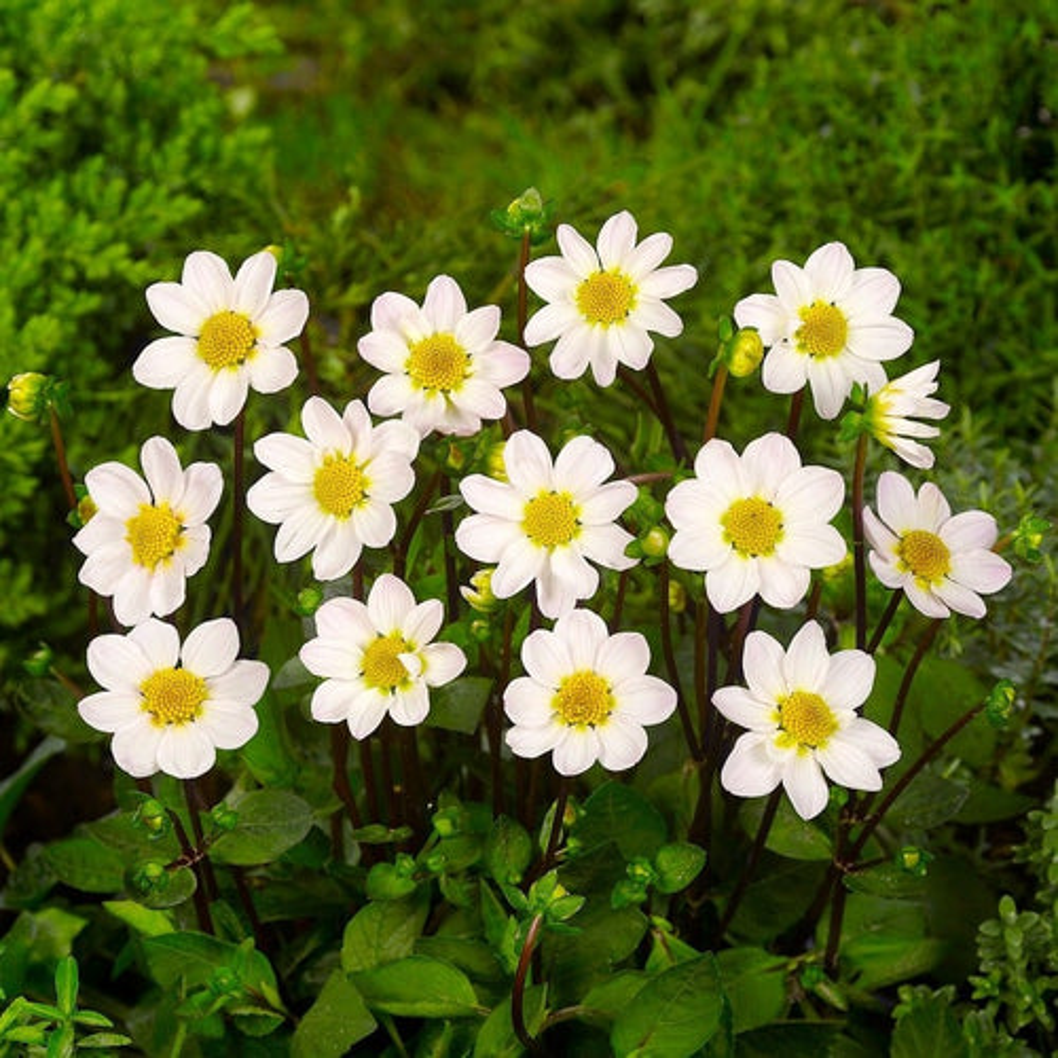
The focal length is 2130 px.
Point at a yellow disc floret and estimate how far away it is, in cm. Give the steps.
Position in the image: (174, 697)
Edge pixels: (144, 699), (208, 692)
Apparent size = sqrt((208 - 144)**2 + (699 - 692)**2) = 64 px
True size ~ 1.7 cm
Depth = focal length * true size / apparent size = 2130 * 1.7 / 64 = 56.6 cm
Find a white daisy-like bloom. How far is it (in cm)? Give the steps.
Position in the image: (803, 722)
Edge pixels: (767, 633), (822, 809)
Apparent size = sqrt((822 - 767)**2 + (809 - 633)**2) = 184 px
True size ~ 4.8 cm
Depth = focal length * true size / apparent size = 2130 * 4.8 / 184 = 55.6 cm
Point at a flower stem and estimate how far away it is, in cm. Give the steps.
Position in the image: (238, 523)
Edge pixels: (240, 409), (240, 637)
Apparent size = 637 - 409 = 228 px
True size ~ 6.4 cm
Depth = focal length * true size / apparent size = 2130 * 6.4 / 228 = 59.8 cm
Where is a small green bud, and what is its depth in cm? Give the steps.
Position in the image: (523, 216)
Edge pixels: (491, 221), (551, 210)
Apparent size = sqrt((551 - 491)**2 + (221 - 210)**2) = 61 px
True size ~ 1.6 cm
Depth = focal length * true size / apparent size = 2130 * 1.6 / 61 = 55.9 cm
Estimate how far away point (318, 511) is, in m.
0.574
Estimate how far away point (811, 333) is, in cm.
57.4
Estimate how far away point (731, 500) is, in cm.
55.6
